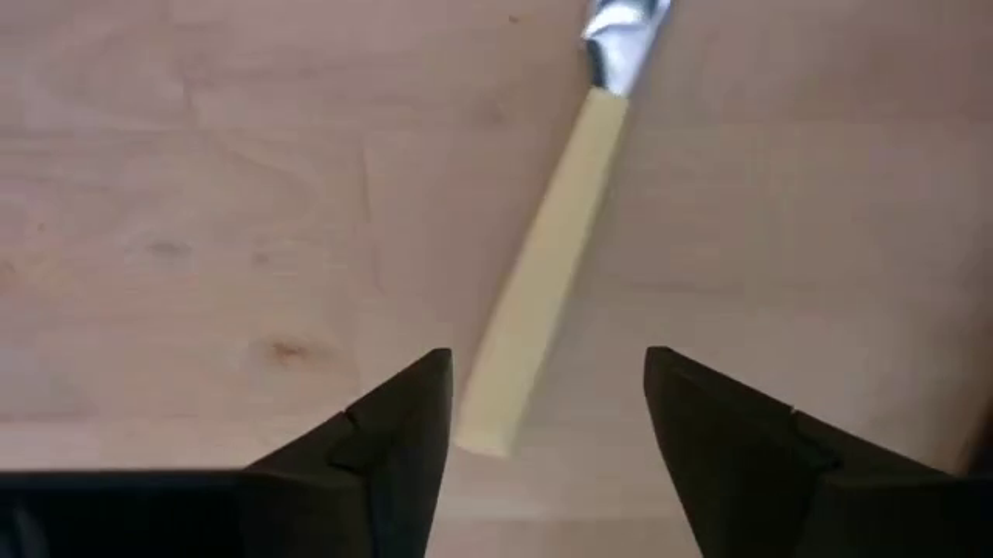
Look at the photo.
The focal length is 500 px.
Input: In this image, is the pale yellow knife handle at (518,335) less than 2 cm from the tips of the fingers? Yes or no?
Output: no
